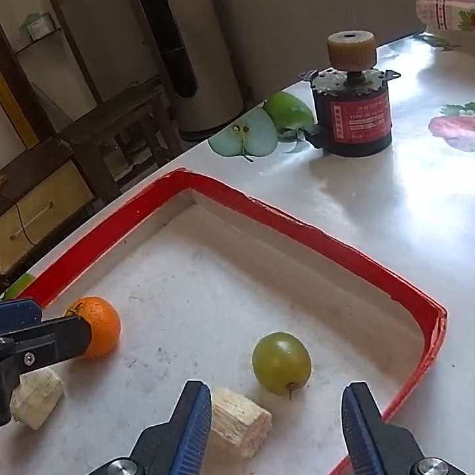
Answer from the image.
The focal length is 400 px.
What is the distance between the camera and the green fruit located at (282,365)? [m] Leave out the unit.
0.170
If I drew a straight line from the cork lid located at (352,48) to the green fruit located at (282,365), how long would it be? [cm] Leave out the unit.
20.6
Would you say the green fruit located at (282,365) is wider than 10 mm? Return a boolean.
true
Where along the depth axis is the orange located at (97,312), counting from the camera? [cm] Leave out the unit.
20.4
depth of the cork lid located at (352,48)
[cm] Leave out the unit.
22.9
